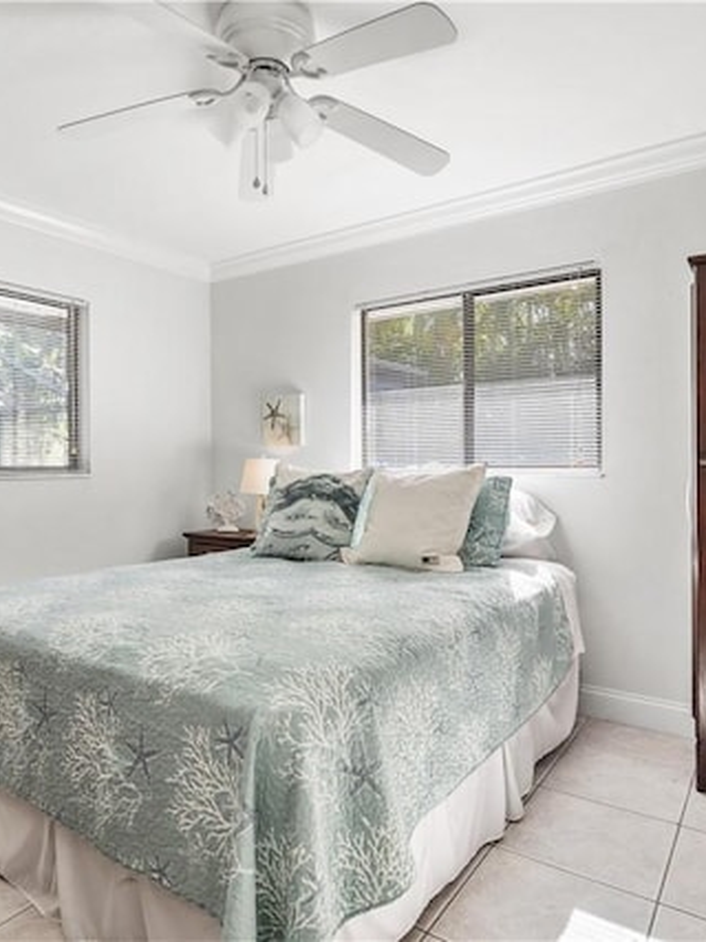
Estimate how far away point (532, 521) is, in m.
3.037
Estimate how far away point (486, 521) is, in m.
2.777
